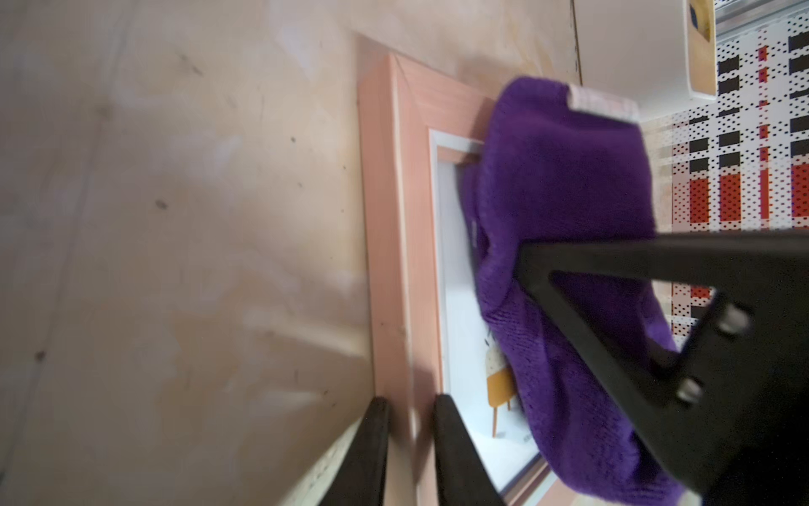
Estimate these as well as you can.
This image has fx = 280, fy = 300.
Input: How far does the tag at (588, 100) sit from the gripper fingertips? Report lengths in metres. Answer in a sentence.
Output: From the end effector fingertips to the tag at (588, 100) it is 0.121 m.
Input: To reach the deep purple towelling cloth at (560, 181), how far do I go left or right, up or down, forward or back? Report lengths in metres. Answer in a sentence.
Output: Seen from the gripper's frame, the fingertips reach the deep purple towelling cloth by moving 0.056 m to the right, 0.062 m up and 0.040 m forward.
